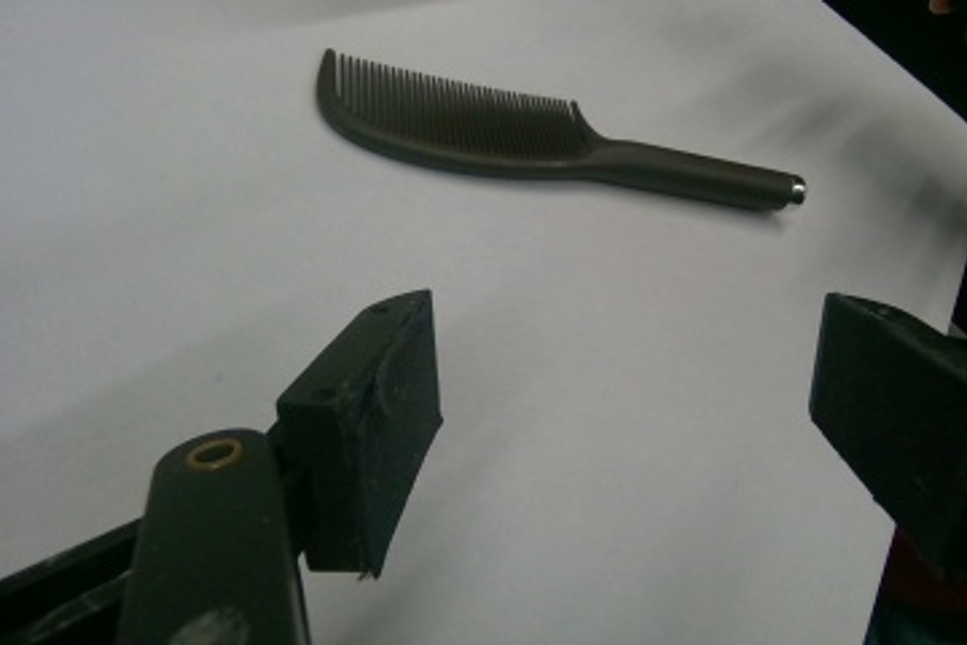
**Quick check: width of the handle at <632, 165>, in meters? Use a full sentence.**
The true width of the handle at <632, 165> is 0.019 metres.

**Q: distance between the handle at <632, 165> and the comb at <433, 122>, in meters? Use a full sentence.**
The distance from the handle at <632, 165> to the comb at <433, 122> is 0.083 metres.

